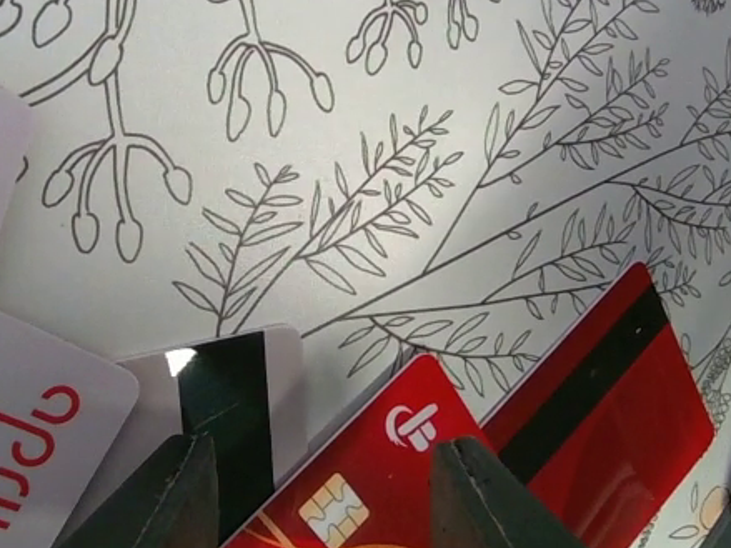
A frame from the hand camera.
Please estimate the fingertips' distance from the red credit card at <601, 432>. around 69 mm
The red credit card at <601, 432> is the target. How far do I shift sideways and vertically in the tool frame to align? 53 mm right / 25 mm down
